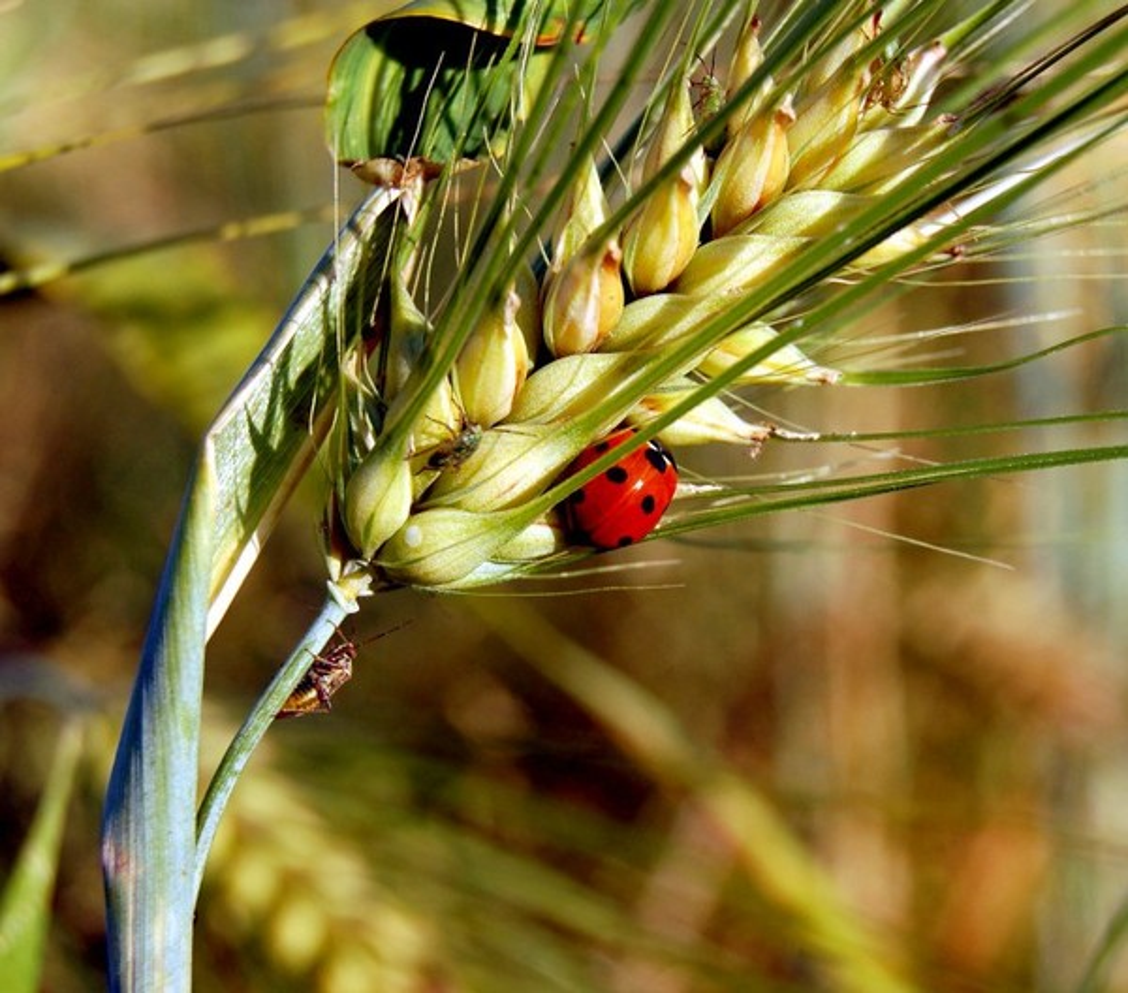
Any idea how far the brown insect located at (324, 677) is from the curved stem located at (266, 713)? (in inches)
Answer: From the brown insect located at (324, 677) to the curved stem located at (266, 713) it is 0.5 in.
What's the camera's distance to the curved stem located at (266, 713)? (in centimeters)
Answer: Seen from the camera, the curved stem located at (266, 713) lies at a depth of 8.1 cm.
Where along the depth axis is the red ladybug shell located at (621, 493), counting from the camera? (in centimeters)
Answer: The distance between the lens and the red ladybug shell located at (621, 493) is 9.1 cm.
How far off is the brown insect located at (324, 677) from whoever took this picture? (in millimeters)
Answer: The brown insect located at (324, 677) appears at a camera distance of 95 mm.
